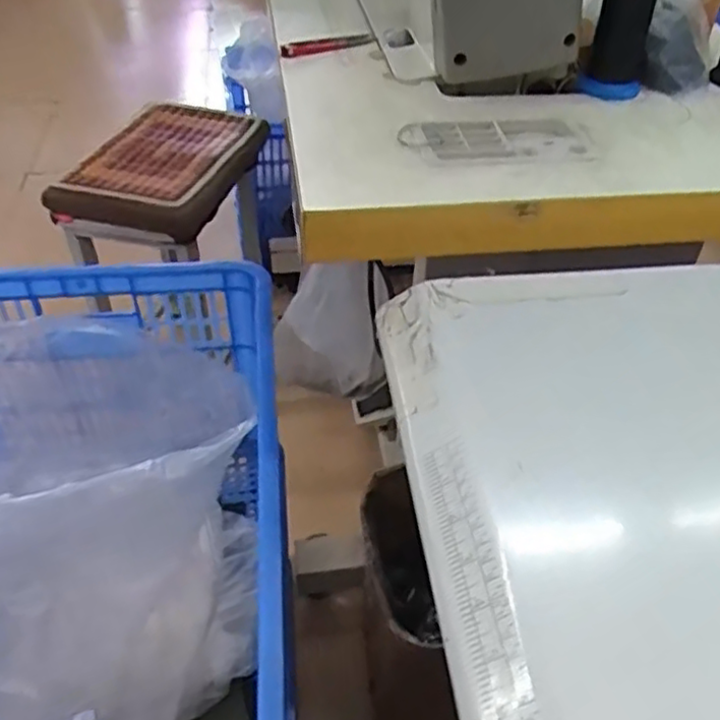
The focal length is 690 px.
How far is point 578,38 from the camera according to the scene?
69.0 centimetres

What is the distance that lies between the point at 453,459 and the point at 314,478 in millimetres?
957

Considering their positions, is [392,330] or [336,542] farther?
[336,542]

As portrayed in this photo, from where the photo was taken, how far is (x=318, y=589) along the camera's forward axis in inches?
40.37

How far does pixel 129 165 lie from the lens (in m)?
1.153

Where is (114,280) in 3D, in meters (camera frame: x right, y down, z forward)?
(-0.263, -0.086, 0.758)

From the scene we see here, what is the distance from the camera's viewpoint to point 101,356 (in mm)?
808

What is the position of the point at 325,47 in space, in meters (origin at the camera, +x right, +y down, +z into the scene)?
(-0.037, -0.345, 0.771)

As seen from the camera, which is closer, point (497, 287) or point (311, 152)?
point (497, 287)

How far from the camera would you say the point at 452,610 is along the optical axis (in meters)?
0.348

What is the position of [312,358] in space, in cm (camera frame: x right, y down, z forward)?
(-6.9, -0.2, 102.9)

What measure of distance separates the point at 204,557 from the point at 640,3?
28.53 inches

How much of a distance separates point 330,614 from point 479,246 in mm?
746

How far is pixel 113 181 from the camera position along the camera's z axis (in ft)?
3.617

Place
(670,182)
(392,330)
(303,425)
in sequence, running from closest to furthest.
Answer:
(392,330) → (670,182) → (303,425)

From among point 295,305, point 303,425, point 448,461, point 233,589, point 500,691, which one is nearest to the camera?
point 500,691

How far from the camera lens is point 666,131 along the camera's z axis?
0.641 metres

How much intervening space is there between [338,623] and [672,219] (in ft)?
2.596

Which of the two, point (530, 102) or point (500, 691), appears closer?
point (500, 691)

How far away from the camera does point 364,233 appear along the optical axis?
52.1cm

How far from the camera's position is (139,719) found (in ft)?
2.189

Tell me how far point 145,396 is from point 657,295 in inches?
24.14

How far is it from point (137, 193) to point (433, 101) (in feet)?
1.927
